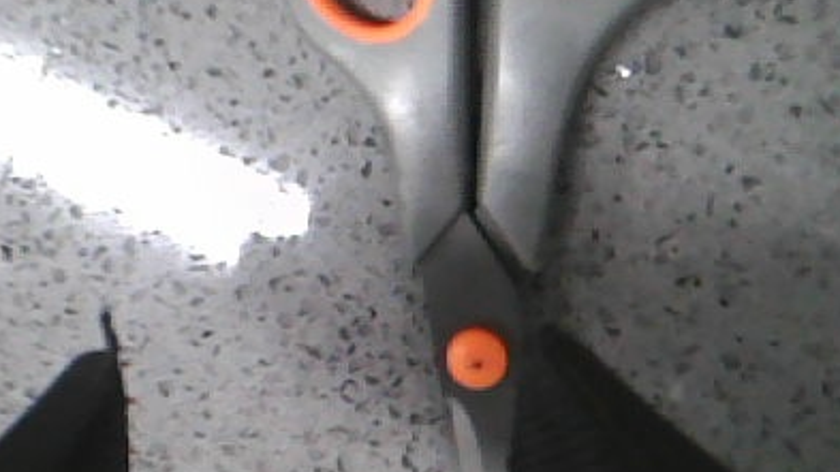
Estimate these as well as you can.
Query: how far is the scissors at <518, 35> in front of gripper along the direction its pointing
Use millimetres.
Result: About 65 mm.
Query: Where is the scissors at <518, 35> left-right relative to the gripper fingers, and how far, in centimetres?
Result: 3.1 cm right, roughly.
